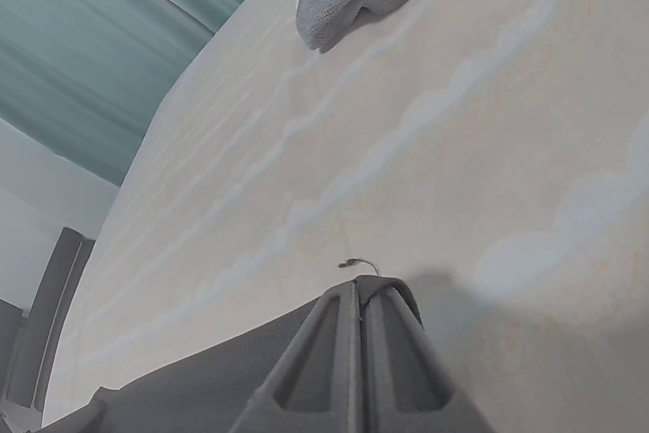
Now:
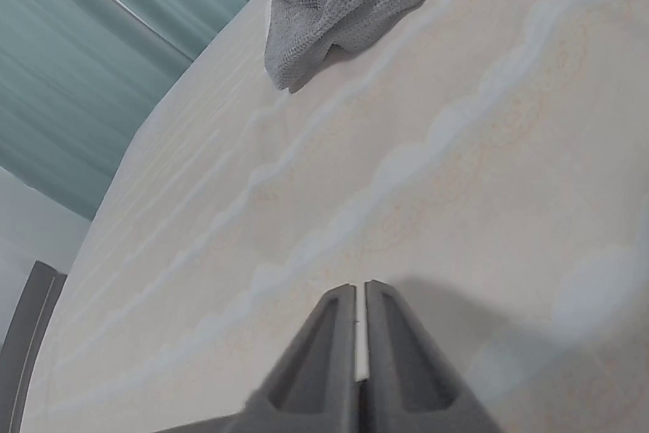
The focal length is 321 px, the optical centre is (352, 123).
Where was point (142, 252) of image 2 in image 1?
[177, 205]
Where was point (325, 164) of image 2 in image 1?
[356, 112]
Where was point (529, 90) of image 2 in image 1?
[538, 44]
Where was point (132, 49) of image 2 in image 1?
[157, 20]
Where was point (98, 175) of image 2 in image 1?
[124, 143]
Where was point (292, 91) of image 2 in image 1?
[323, 51]
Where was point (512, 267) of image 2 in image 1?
[519, 189]
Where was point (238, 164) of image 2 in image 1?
[272, 119]
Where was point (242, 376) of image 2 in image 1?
[278, 300]
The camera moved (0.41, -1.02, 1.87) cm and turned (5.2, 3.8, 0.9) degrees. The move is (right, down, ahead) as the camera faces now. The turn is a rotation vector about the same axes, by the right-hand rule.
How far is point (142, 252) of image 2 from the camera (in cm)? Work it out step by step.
Same point in image 1: (177, 205)
Lens distortion: too large to triangulate
Estimated depth ≈ 29.3 cm
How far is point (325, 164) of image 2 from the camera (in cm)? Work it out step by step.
Same point in image 1: (356, 112)
Lens distortion: small
Corrected for the turn = (356, 112) rotated by (-5.2, -3.8, -0.9) degrees = (335, 141)
Shift in y = 141 − 164 = -23 px
Pixels from centre = 141 − 123 = 18 px
Depth = (focal length × move down − pixels from centre × move ahead) / shift = (321 × (-1.02) − 18 × 1.87) / (-23) = (-327.42 − 33.66) / (-23) = -361.08 / (-23) = 15.7 cm
